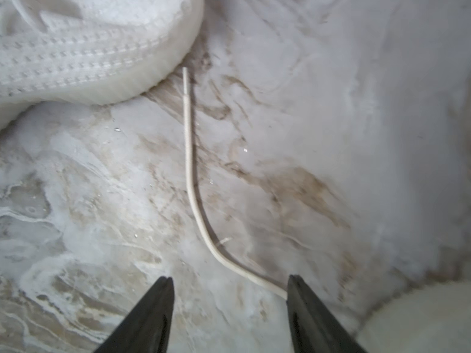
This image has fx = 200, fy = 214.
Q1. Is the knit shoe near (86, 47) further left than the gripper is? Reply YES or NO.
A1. YES

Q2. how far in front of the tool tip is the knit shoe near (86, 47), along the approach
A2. 2.6 inches

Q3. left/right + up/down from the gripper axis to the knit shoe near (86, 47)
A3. left 3.2 inches, then up 3.7 inches

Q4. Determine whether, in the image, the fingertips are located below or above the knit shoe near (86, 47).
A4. below

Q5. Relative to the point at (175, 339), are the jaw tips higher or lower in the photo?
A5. higher

